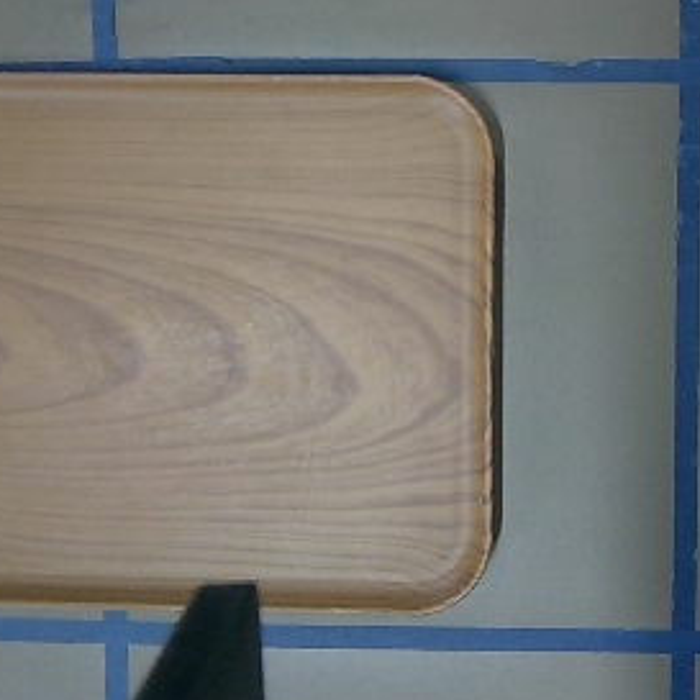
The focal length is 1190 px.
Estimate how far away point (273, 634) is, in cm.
51.0
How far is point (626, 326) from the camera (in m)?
0.499
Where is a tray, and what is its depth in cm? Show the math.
Pixel: (114, 339)
Endpoints: (123, 75), (123, 601)
Apparent span = 601 - 75 = 526 px
Physical span ≈ 22.5 cm
Depth = focal length * physical span / apparent span = 1190 * 22.5 / 526 = 50.9 cm
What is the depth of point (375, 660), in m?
0.510
